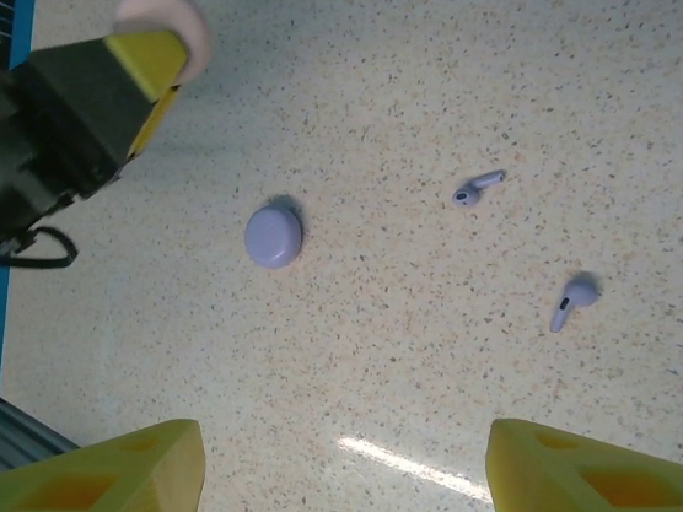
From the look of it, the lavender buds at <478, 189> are thirty centimetres from the camera.
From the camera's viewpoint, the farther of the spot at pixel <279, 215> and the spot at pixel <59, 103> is the spot at pixel <279, 215>.
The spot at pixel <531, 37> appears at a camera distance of twenty-nine centimetres.
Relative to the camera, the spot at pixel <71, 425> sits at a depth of fifty-three centimetres.
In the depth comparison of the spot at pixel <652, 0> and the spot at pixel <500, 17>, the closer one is the spot at pixel <652, 0>.
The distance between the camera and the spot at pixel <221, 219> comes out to forty-two centimetres.
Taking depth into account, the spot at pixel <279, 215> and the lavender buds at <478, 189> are fifteen centimetres apart.
